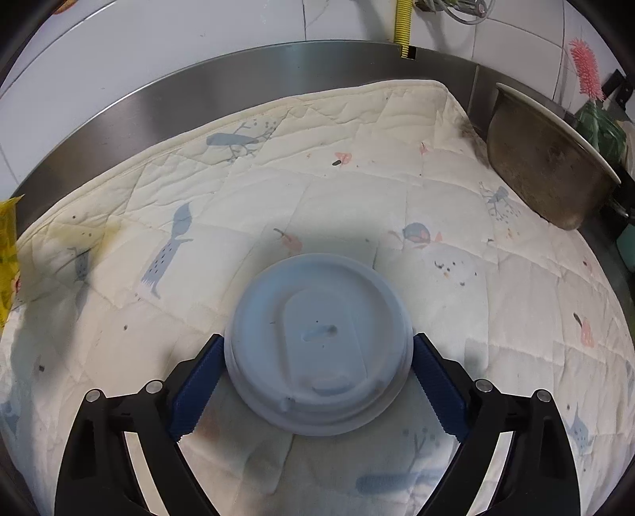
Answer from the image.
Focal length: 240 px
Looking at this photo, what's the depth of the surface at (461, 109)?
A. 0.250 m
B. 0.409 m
A

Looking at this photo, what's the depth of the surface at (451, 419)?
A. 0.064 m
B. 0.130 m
A

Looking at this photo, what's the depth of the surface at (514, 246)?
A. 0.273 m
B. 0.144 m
B

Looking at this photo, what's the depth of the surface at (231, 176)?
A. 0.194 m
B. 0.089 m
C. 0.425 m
A

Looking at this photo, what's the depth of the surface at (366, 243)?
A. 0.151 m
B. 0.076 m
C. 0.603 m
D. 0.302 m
A

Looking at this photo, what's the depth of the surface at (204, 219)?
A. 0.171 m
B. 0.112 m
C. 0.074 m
A

